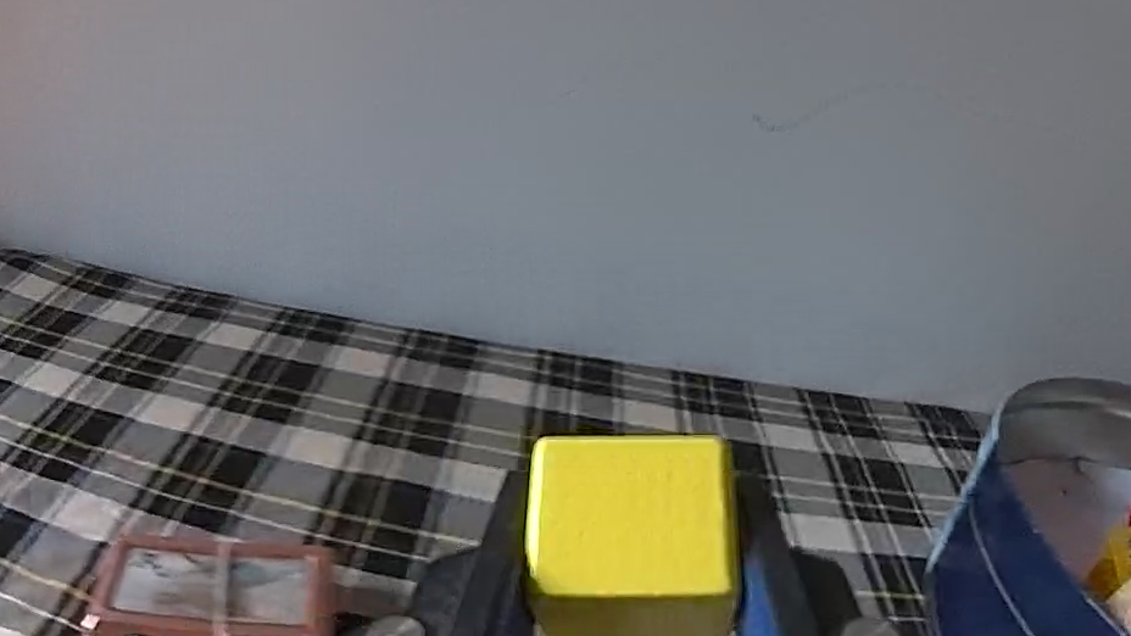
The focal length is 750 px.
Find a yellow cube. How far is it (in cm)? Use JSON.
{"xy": [630, 523], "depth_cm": 9.9}
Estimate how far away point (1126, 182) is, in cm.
36.6
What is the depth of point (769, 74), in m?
0.341
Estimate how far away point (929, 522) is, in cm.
30.9
